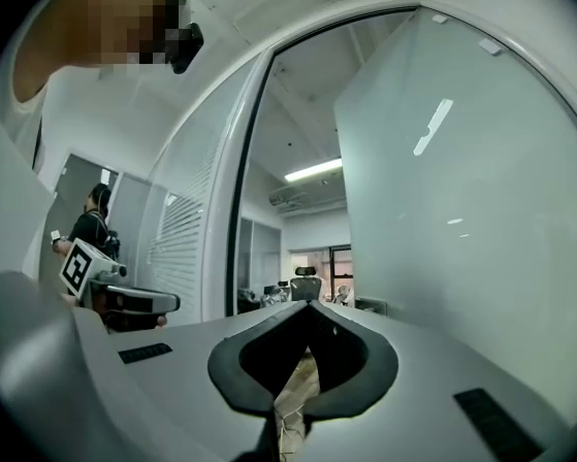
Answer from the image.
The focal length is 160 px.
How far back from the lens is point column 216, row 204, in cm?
Somewhere near 35.0 cm.
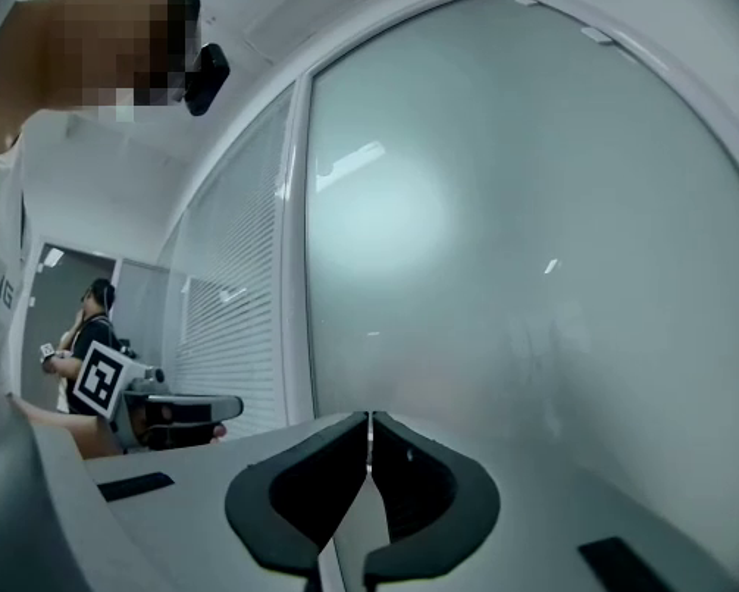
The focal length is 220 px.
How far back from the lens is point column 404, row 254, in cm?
Somewhere near 35.6 cm.
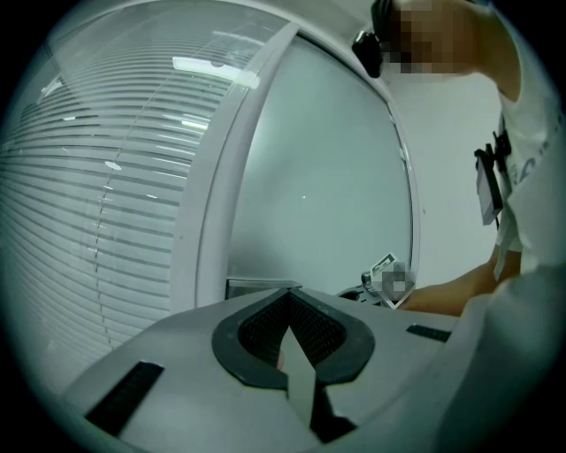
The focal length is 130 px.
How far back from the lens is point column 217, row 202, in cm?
Somewhere near 15.4 cm.
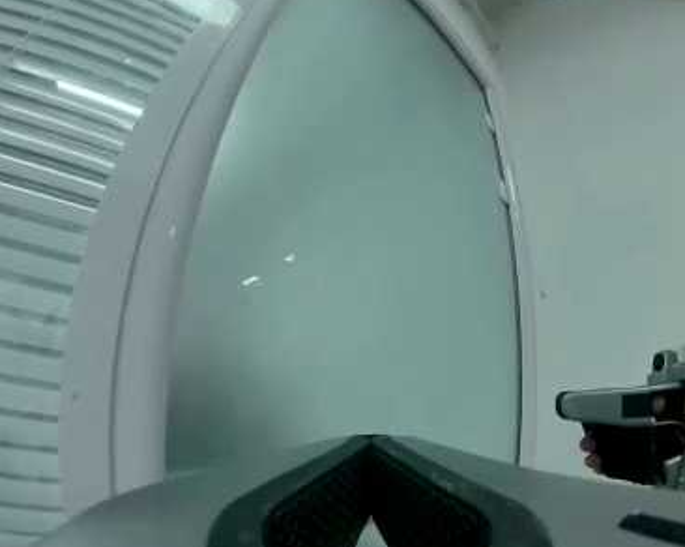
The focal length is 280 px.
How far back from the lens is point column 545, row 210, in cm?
Somewhere near 96.0 cm.
